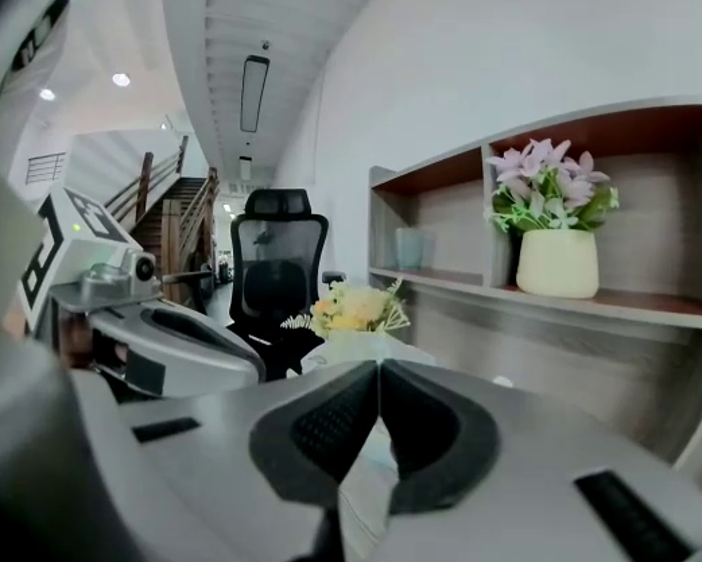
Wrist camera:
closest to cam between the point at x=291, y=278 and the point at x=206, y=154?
Looking at the point at x=291, y=278 and the point at x=206, y=154, the camera sits closer to the point at x=291, y=278.
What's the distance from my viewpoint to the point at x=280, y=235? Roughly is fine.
From the viewpoint of this photo, the point at x=280, y=235 is 1075 mm away.
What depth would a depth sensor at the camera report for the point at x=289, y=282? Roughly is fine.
In camera coordinates, the point at x=289, y=282 has a depth of 1051 mm.
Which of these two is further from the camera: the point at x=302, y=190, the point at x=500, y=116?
As for the point at x=302, y=190 and the point at x=500, y=116, the farther away is the point at x=302, y=190.
